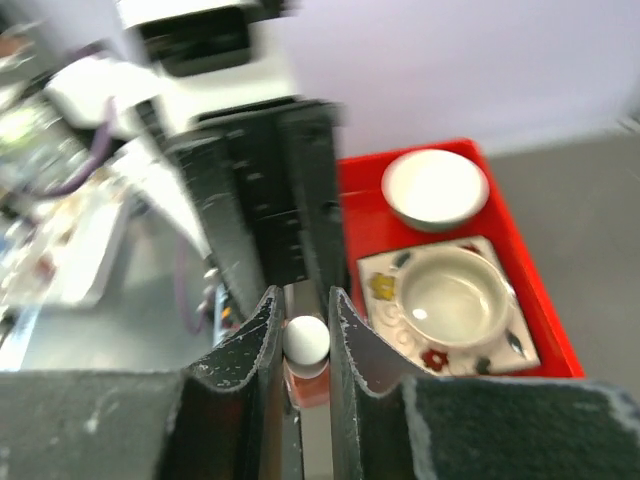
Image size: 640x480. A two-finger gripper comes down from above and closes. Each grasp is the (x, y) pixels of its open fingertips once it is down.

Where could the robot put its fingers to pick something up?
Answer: [[423, 249], [441, 283]]

